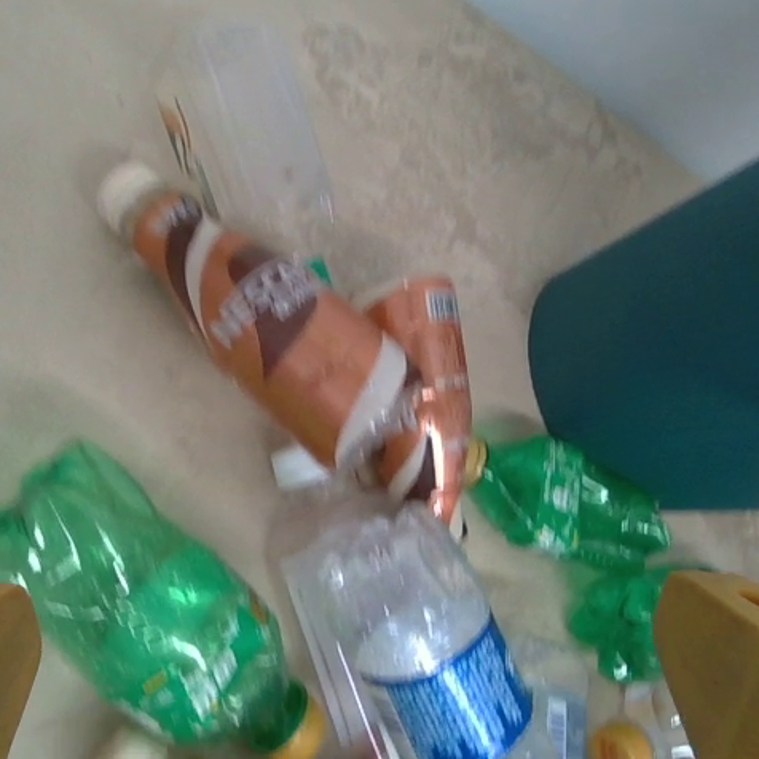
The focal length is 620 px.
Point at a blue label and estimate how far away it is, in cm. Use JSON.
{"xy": [460, 716], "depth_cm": 21.7}
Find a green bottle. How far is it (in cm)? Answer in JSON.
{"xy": [147, 613], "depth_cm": 20.7}
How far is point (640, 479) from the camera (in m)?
0.398
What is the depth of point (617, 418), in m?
0.383
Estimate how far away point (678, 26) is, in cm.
54.0
